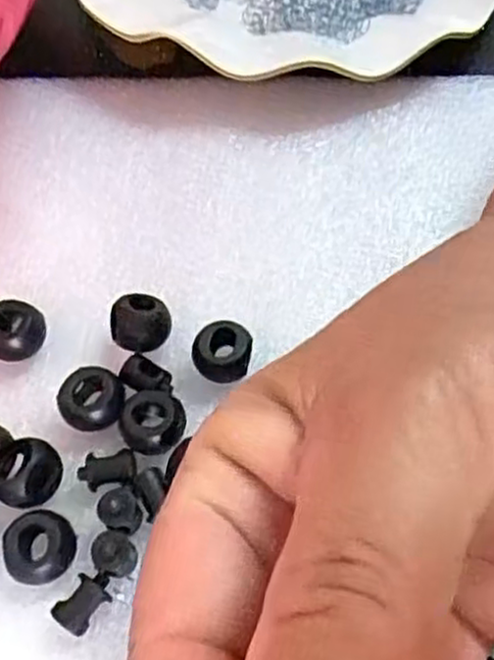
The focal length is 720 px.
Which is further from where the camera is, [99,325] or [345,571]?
[99,325]

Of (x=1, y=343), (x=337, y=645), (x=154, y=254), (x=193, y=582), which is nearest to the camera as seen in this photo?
(x=337, y=645)

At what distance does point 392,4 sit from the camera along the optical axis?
281mm

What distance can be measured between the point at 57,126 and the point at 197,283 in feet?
0.270

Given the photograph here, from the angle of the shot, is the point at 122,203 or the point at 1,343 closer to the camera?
the point at 1,343

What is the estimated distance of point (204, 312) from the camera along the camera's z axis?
22.5cm

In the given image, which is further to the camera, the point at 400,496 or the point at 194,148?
the point at 194,148

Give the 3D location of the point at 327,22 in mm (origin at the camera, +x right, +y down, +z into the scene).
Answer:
(31, -117, 276)

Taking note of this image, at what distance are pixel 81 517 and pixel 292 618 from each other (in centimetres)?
12.4

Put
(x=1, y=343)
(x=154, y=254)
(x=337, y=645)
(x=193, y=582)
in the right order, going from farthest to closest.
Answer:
(x=154, y=254), (x=1, y=343), (x=193, y=582), (x=337, y=645)

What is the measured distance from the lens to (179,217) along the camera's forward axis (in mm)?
242

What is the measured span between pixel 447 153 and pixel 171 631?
19.7cm

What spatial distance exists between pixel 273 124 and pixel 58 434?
130mm

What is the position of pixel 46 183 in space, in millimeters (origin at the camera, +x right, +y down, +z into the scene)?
(-67, -49, 250)

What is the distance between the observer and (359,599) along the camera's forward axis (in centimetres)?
8.3

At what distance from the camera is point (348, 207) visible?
0.790 ft

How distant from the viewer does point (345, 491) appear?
0.306 ft

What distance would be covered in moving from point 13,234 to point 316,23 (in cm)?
13.8

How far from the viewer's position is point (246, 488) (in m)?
0.120

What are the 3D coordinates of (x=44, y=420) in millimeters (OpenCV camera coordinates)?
(-57, 26, 211)

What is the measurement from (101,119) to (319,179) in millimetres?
81

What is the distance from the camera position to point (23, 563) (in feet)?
0.595

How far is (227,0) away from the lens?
0.284m
